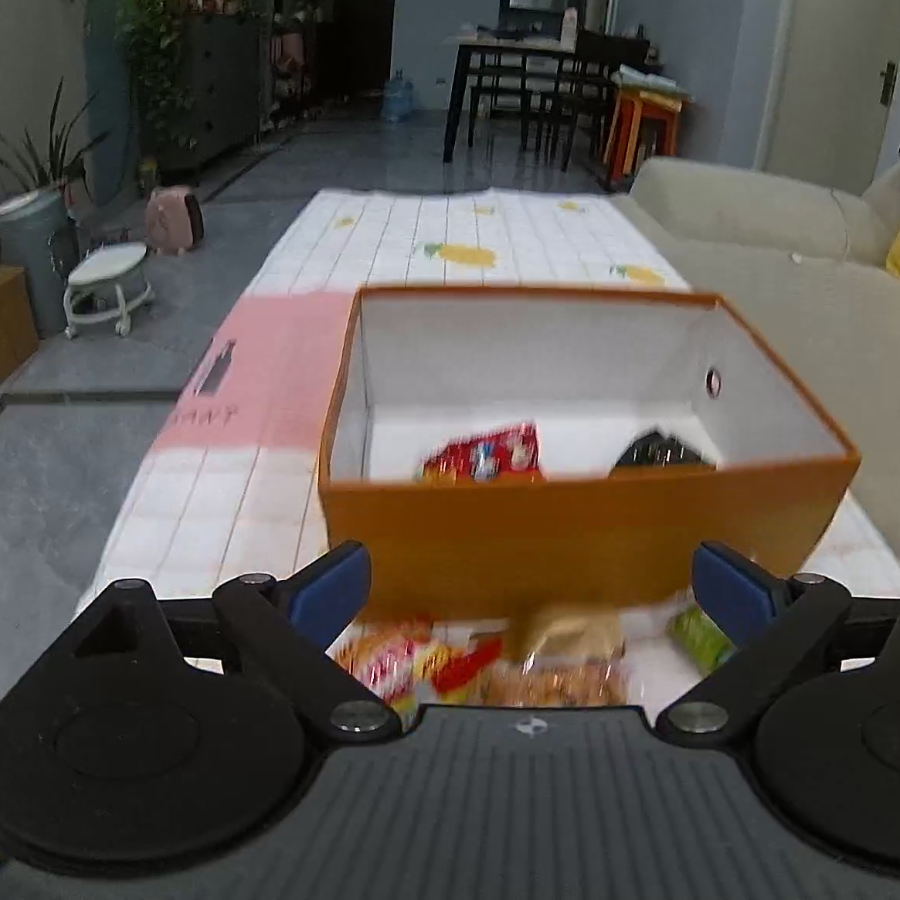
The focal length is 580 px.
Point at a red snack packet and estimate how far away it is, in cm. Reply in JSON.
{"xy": [486, 456], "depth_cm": 37.2}
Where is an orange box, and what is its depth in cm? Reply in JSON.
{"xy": [582, 522], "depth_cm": 27.9}
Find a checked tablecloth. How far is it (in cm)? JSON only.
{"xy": [466, 236], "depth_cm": 84.8}
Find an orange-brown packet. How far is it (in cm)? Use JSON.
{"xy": [567, 677], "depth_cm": 26.6}
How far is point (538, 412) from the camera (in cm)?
49.4
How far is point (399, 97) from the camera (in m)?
4.322
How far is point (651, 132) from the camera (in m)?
2.675
